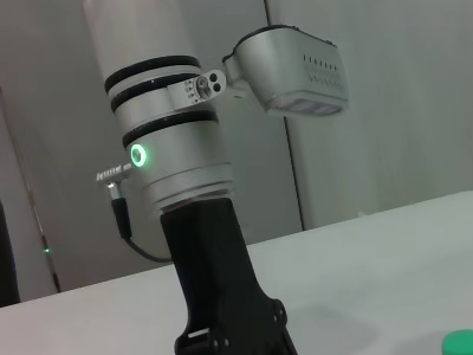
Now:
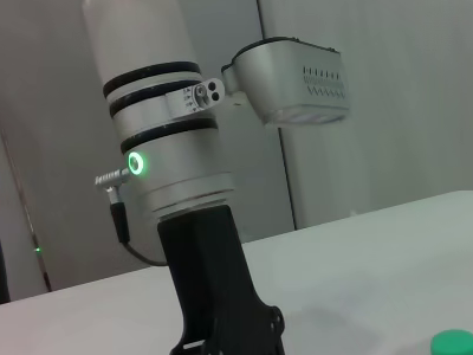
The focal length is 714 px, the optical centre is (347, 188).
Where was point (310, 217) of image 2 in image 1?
[318, 218]
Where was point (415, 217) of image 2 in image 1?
[423, 217]
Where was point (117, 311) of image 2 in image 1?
[126, 312]
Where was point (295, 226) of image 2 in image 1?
[302, 228]
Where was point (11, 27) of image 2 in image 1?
[19, 29]
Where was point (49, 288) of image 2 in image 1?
[58, 288]
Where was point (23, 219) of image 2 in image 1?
[31, 220]
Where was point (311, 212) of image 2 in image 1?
[319, 213]
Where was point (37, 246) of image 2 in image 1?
[46, 247]
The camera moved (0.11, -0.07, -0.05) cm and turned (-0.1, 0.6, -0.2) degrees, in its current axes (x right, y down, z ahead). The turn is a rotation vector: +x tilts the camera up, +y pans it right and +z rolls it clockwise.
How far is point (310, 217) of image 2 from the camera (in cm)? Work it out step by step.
Same point in image 1: (318, 218)
Lens distortion: small
Corrected for the turn = (318, 218) rotated by (0.1, -0.6, 0.2) degrees = (310, 217)
Disparity in x = 310 − 310 = 0 px, too small to triangulate
Estimated depth ≈ 220.0 cm
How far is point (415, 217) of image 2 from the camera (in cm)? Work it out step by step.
Same point in image 1: (423, 217)
Lens distortion: small
Corrected for the turn = (423, 217) rotated by (0.1, -0.6, 0.2) degrees = (415, 216)
Disparity in y = 216 − 217 = -1 px, too small to triangulate
Estimated depth ≈ 81.5 cm
